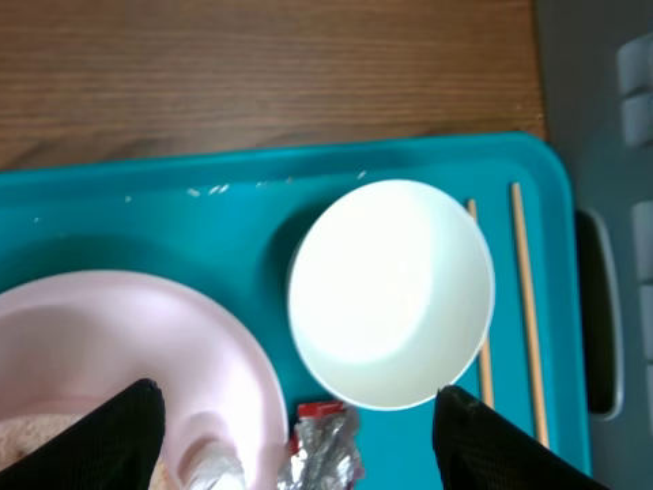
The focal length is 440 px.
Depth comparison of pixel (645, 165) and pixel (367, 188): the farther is pixel (645, 165).
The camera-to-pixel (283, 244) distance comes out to 25.8 centimetres.
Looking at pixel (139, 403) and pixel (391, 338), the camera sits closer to pixel (139, 403).
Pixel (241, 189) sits 24.8 centimetres from the camera.
